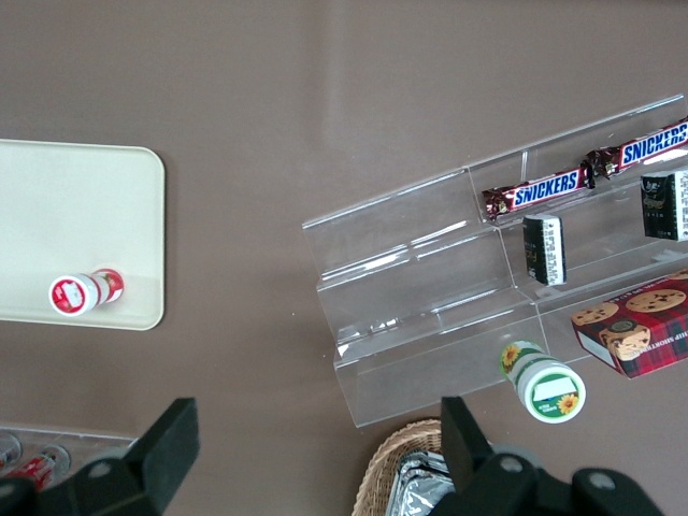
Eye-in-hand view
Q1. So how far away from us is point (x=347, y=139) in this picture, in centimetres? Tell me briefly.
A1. From where the picture was taken, point (x=347, y=139) is about 56.9 cm away.

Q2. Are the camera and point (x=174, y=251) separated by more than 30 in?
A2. no

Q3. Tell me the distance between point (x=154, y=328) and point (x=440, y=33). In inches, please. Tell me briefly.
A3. Between point (x=154, y=328) and point (x=440, y=33), the distance is 22.1 in.

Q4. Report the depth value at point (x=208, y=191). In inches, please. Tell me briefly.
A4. In this image, the depth of point (x=208, y=191) is roughly 23.2 in.

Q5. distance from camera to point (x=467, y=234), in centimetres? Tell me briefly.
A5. The range from the camera to point (x=467, y=234) is 57.2 cm.

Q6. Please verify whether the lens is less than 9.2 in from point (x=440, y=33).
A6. no

